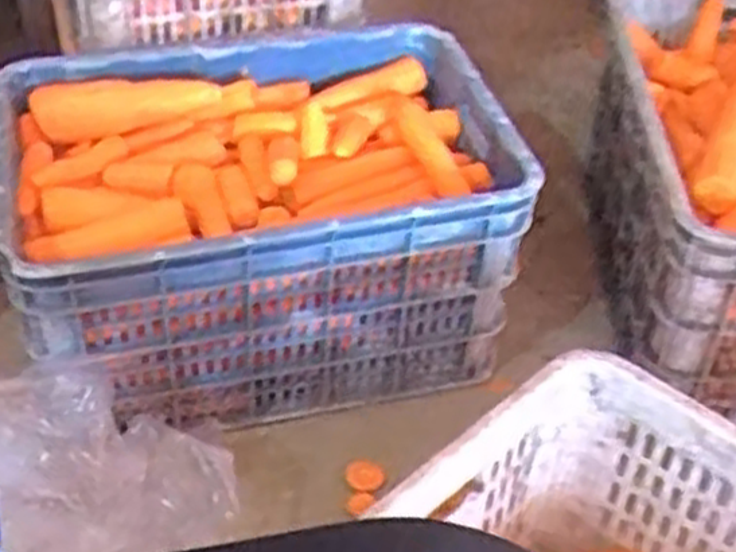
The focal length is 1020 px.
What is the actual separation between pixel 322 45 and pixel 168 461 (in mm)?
541

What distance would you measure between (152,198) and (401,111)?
0.30 metres

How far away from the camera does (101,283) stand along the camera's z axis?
896mm

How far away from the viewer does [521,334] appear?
1.23 metres

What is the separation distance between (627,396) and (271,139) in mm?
510

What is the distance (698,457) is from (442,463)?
19.9 cm

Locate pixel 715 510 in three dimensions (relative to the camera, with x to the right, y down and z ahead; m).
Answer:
(0.266, 0.180, 0.790)

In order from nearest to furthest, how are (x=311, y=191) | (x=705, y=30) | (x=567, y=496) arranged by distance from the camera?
(x=567, y=496) → (x=311, y=191) → (x=705, y=30)

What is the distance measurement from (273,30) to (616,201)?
1.486 ft

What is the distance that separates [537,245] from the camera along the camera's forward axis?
4.610ft

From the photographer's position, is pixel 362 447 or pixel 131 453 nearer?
pixel 131 453

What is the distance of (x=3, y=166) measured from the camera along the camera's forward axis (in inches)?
37.94

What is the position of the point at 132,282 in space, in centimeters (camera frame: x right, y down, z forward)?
(-21.2, 0.5, 90.7)

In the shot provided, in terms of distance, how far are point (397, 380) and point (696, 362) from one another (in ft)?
1.01

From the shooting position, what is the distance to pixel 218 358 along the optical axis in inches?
40.49

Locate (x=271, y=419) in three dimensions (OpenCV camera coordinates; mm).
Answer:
(-105, 155, 1093)

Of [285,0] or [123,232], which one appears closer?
[123,232]

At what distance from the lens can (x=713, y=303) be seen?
99.6 centimetres

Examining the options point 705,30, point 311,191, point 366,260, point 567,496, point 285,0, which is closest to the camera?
point 567,496

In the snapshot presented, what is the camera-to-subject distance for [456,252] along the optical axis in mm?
1007

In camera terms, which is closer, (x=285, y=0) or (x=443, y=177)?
(x=443, y=177)

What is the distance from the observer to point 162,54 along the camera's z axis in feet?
3.74

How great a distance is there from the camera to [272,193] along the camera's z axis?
1073mm
